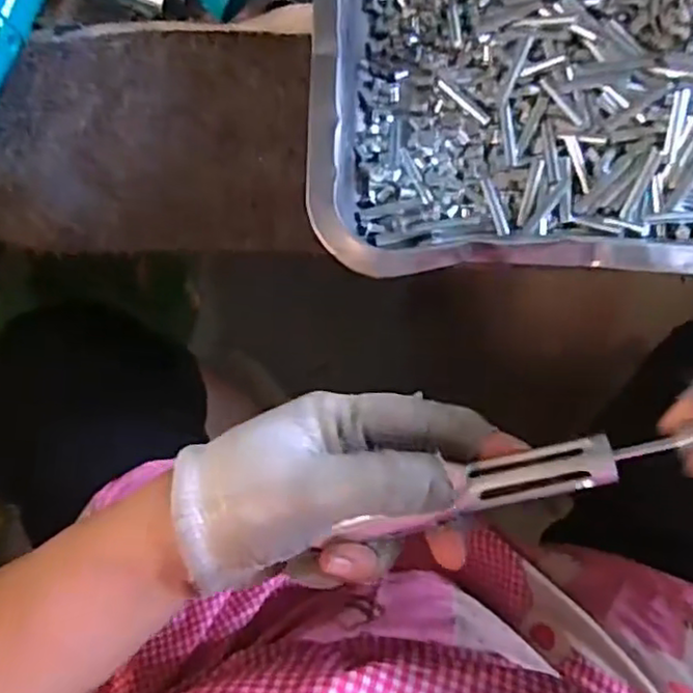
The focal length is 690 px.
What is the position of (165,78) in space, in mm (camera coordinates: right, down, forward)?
(-88, -128, 339)

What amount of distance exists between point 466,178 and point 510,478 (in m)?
0.135

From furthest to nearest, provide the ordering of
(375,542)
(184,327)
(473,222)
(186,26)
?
1. (184,327)
2. (186,26)
3. (473,222)
4. (375,542)

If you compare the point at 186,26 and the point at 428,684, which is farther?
the point at 186,26

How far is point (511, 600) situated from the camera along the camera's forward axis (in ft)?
1.539

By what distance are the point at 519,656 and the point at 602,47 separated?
1.073ft

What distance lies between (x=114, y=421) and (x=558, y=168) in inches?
14.88

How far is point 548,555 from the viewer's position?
47.6 centimetres

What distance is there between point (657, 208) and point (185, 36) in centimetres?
22.6

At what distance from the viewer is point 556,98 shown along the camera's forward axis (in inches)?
12.27

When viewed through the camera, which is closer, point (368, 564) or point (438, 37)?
point (368, 564)

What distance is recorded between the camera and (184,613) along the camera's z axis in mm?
436

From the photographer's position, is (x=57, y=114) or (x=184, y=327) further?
(x=184, y=327)

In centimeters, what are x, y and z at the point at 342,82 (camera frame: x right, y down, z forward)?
(-0.3, -10.8, 29.7)

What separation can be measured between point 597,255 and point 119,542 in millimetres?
221

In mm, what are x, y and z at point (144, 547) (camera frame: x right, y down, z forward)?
(-76, 76, 249)

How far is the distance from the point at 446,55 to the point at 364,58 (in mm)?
36

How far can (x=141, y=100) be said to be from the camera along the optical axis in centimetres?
33.7

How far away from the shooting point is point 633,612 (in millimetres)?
433

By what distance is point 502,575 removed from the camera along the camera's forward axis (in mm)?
478

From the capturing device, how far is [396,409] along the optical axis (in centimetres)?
26.6

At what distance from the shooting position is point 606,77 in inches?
12.12

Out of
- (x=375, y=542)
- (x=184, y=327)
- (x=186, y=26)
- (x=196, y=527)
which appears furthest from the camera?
(x=184, y=327)
